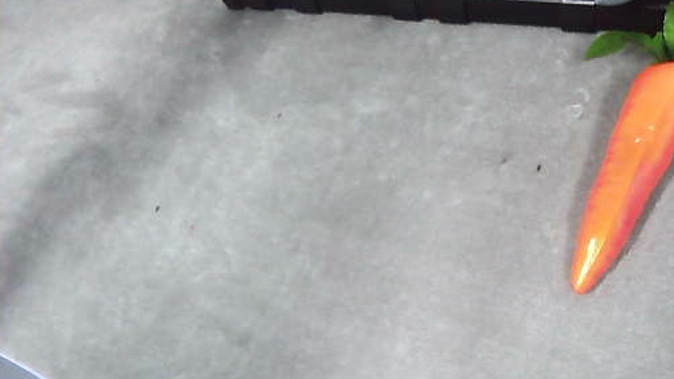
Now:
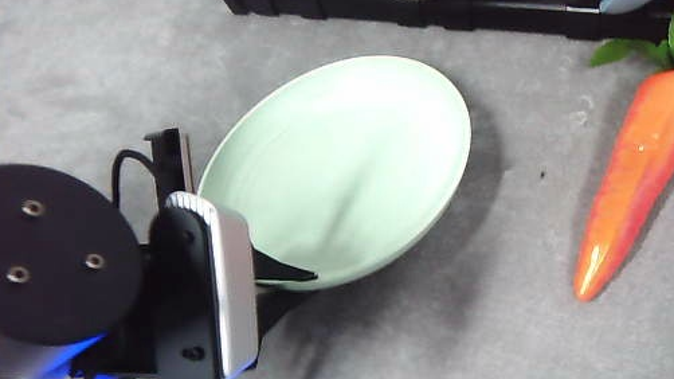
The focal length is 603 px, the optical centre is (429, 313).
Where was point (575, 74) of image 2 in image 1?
[571, 67]
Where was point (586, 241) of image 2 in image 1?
[582, 233]
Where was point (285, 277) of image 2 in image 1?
moved
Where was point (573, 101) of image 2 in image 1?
[569, 94]
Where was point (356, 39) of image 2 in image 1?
[352, 33]
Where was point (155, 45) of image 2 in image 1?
[150, 40]
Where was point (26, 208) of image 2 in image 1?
moved
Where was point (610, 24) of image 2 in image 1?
[605, 16]
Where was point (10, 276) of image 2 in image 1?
moved
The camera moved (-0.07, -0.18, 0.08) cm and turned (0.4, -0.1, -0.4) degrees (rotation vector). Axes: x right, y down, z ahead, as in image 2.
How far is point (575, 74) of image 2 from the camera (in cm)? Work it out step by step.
In image 1: (571, 67)
Lens distortion: small
Without the rotation = (571, 67) rotated by (-0.4, 0.1, 0.4) degrees = (573, 73)
Parallax in x = 573 - 575 = -2 px, too small to triangulate
Estimated depth ≈ 40.7 cm
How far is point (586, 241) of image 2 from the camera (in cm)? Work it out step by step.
In image 1: (582, 233)
Lens distortion: small
Without the rotation = (582, 233) rotated by (-0.4, 0.1, 0.4) degrees = (584, 238)
Parallax in y = 238 - 241 = -3 px, too small to triangulate
Estimated depth ≈ 34.4 cm
